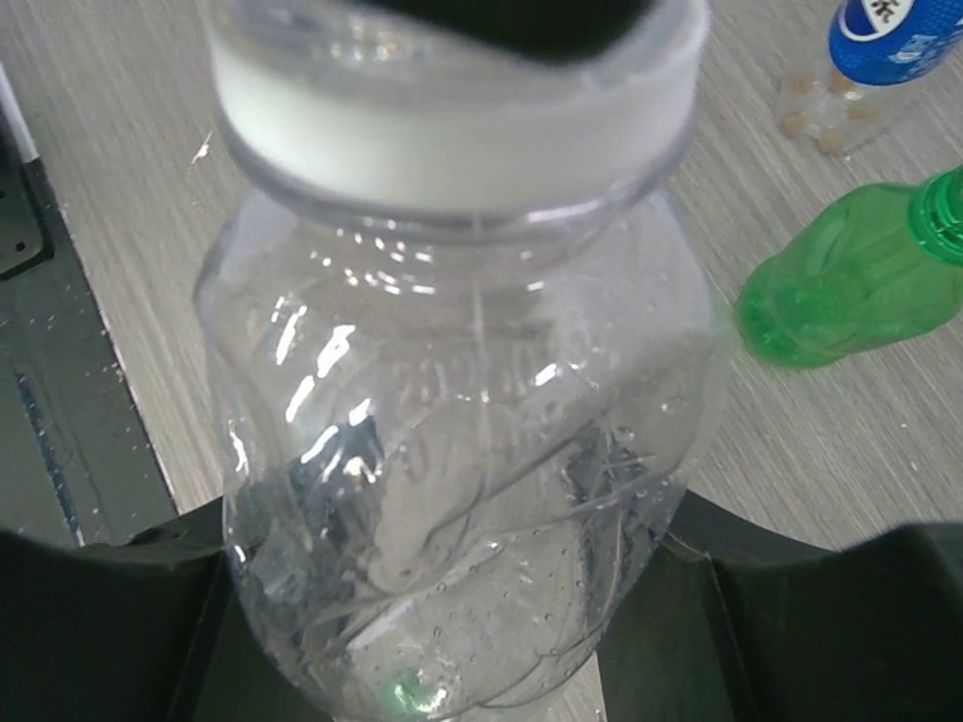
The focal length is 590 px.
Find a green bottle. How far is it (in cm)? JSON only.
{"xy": [870, 277], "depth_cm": 20.7}
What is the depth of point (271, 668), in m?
0.080
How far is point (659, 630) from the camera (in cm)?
7.5
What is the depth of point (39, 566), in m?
0.042
